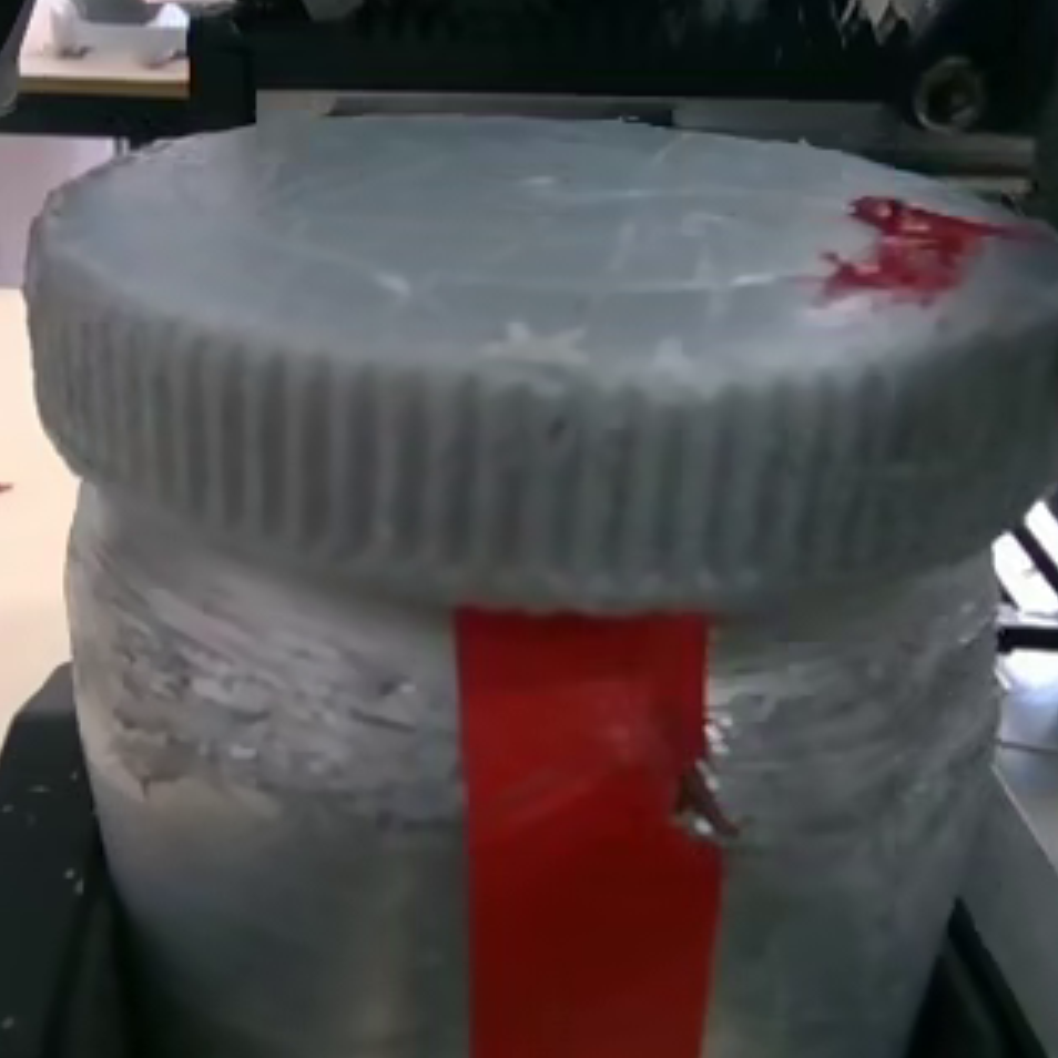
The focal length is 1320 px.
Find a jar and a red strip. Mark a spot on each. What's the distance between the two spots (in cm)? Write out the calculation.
Jar: at (623, 640), depth ≈ 5.4 cm
Red strip: at (580, 706), depth ≈ 5.4 cm
Offset across the image ≈ 0.3 cm
Depth offset = 5.4 − 5.4 = 0.0 cm
Straight-line distance = √(offset across the image² + depth offset²) = √(0.3² + 0.0²) = 0.3 cm
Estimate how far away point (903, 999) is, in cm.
6.2
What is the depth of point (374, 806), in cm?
5.6
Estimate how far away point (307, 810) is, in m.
0.057
